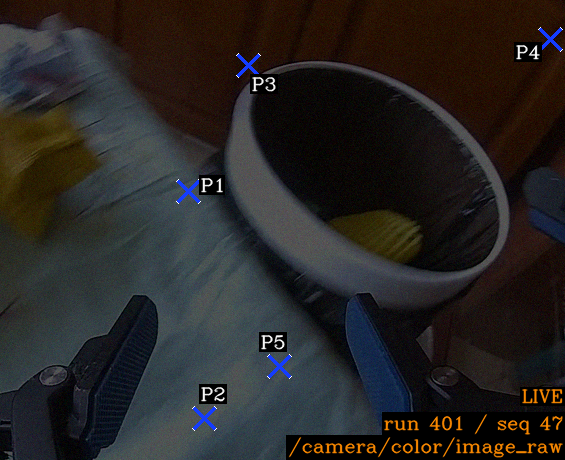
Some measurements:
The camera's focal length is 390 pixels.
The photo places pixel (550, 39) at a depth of 0.425 metres.
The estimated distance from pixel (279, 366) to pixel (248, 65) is 0.612 metres.
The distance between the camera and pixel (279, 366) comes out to 0.173 metres.
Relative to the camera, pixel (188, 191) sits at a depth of 0.214 metres.
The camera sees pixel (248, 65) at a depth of 0.662 metres.
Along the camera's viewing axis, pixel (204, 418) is 0.150 metres out.
